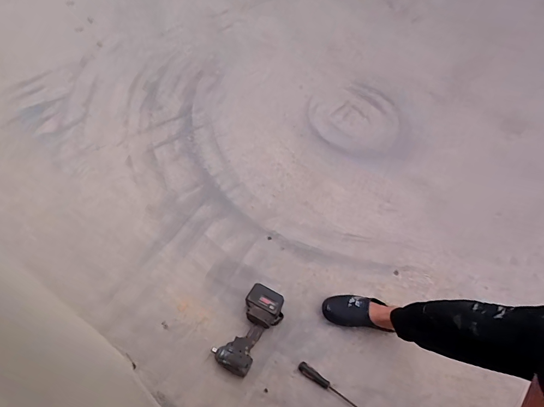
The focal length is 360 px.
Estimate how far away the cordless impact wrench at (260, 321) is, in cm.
113.1
